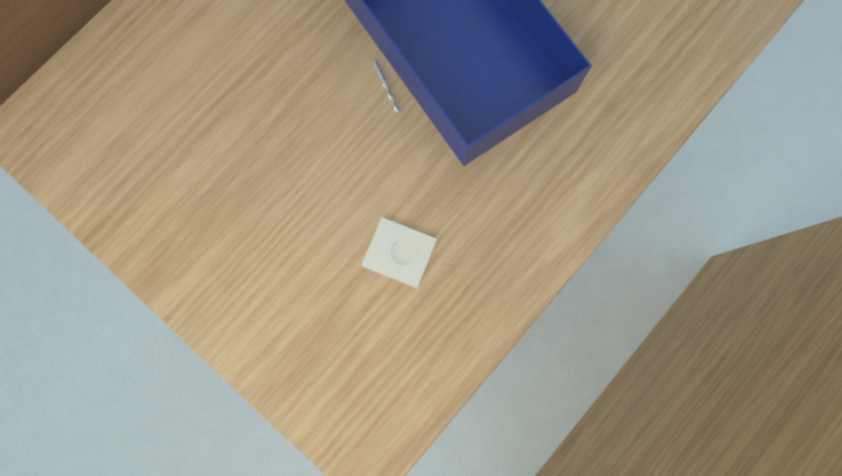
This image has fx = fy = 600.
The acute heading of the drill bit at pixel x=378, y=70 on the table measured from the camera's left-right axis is 65°.
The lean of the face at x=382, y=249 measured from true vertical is 90°.
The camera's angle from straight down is 10°.
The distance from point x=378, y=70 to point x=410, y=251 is 23 centimeters.
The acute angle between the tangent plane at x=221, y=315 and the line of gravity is 90°.
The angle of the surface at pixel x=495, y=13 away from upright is 90°.
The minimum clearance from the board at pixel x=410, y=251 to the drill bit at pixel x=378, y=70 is 13 centimeters.
